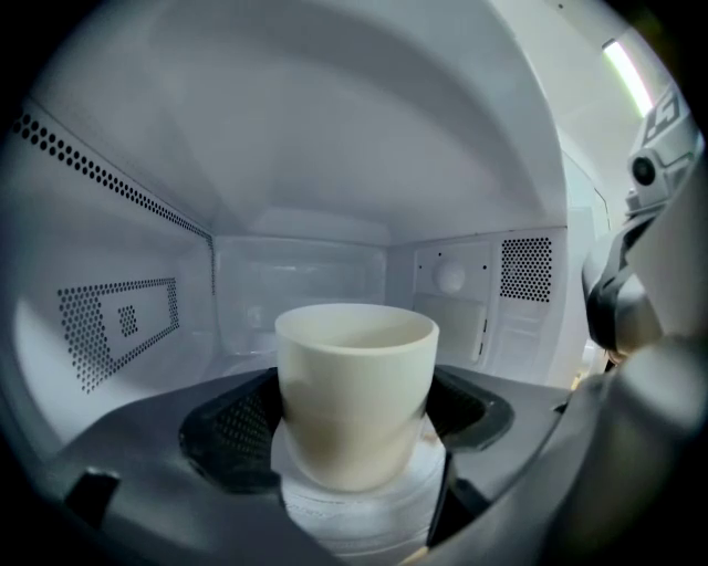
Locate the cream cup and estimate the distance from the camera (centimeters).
(354, 387), 5 cm

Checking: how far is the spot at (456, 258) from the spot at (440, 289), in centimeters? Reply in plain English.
About 5 cm, straight-line.

